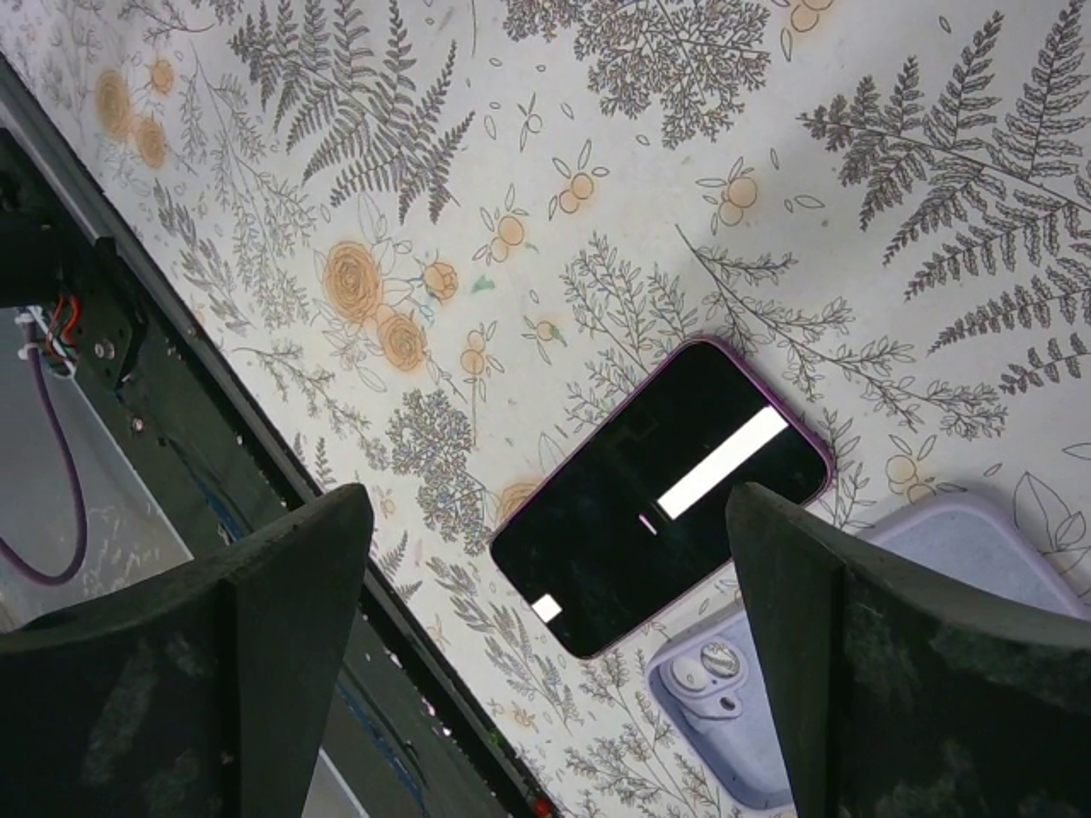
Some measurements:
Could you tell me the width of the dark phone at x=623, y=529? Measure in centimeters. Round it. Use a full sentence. A grasp on the dark phone at x=623, y=529 requires a jaw opening of about 7 cm.
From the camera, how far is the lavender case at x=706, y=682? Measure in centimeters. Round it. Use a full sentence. In this image, the depth of the lavender case at x=706, y=682 is roughly 27 cm.
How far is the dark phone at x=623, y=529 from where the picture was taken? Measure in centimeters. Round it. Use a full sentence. Relative to the camera, the dark phone at x=623, y=529 sits at a depth of 27 cm.
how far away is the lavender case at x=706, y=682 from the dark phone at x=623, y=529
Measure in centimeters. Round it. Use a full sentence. distance from the dark phone at x=623, y=529 to the lavender case at x=706, y=682 is roughly 7 cm
